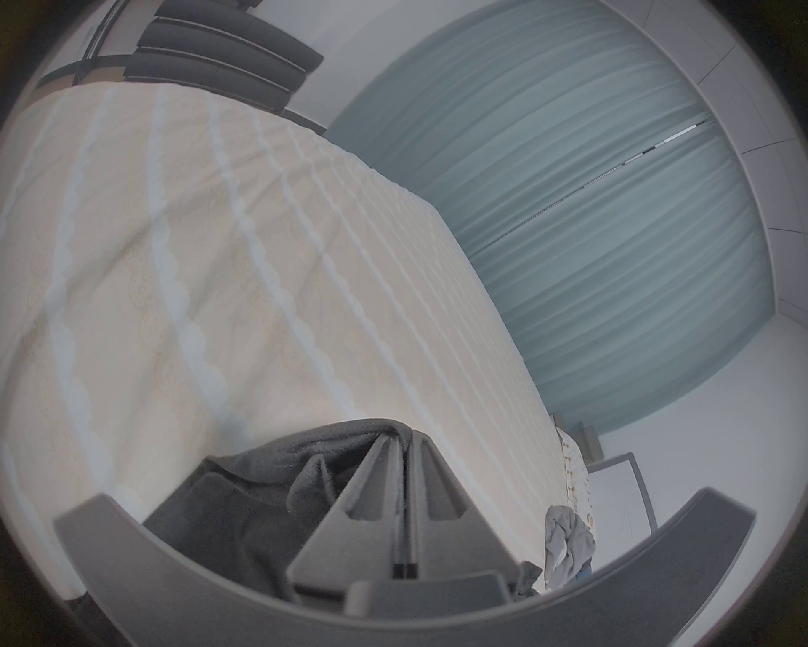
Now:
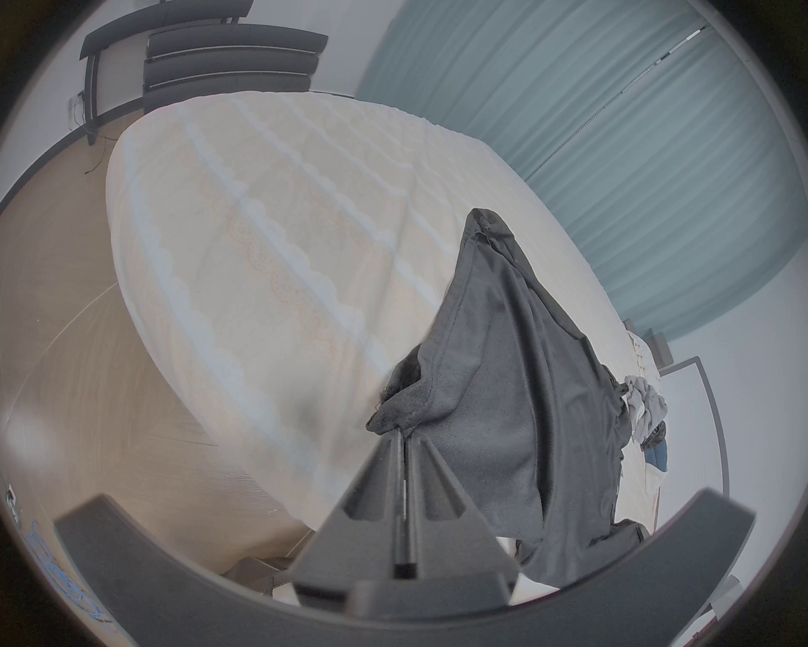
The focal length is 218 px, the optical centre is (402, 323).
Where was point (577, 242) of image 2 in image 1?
[513, 330]
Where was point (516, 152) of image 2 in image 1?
[468, 226]
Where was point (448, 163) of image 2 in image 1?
[316, 210]
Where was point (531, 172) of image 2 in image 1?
[478, 250]
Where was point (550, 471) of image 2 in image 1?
out of view
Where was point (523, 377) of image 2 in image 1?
out of view
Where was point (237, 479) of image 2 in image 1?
out of view
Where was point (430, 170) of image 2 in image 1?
[227, 216]
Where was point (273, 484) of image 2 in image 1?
out of view
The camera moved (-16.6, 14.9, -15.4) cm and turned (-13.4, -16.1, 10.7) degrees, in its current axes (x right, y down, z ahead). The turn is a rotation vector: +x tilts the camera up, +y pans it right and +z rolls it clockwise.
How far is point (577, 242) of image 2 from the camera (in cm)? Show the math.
Match in image 1: (513, 330)
Lens distortion: too large to triangulate
Depth by eye ≈ 118.4 cm
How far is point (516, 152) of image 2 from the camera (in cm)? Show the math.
Match in image 1: (468, 226)
Lens distortion: too large to triangulate
Depth by eye ≈ 109.0 cm
